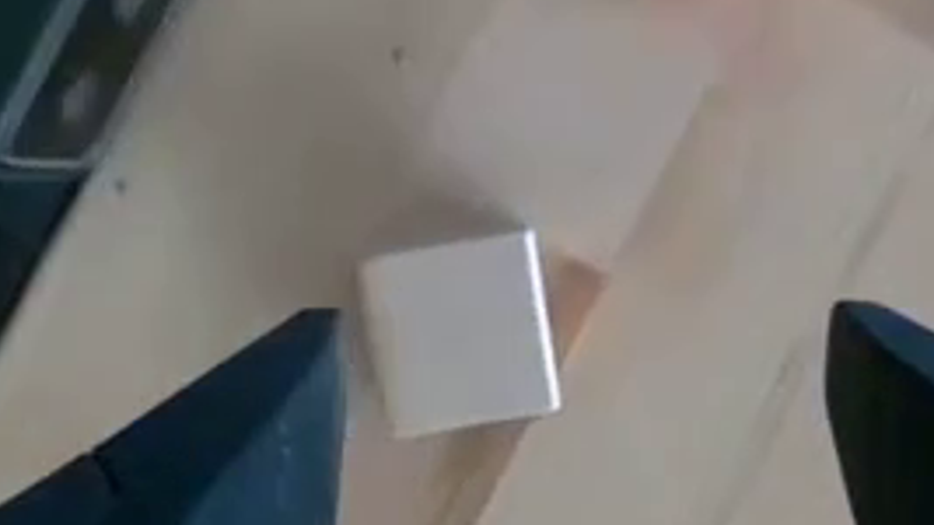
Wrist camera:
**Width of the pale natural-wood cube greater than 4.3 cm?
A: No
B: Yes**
A

